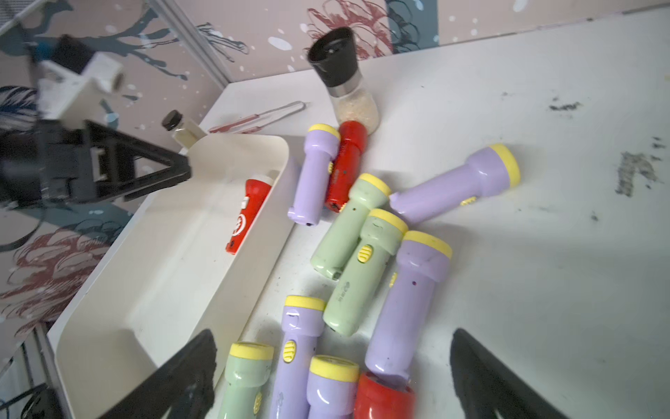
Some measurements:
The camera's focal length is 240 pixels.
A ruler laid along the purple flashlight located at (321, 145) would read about 12.3cm.
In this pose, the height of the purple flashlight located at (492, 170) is 4.4cm.
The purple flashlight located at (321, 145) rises 7.5cm from the tabletop.
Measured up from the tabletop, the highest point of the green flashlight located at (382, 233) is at 4.6cm.
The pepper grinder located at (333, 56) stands 12.6cm high.
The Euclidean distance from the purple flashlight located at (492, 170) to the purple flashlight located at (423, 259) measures 10.6cm.
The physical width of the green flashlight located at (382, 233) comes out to 3.6cm.
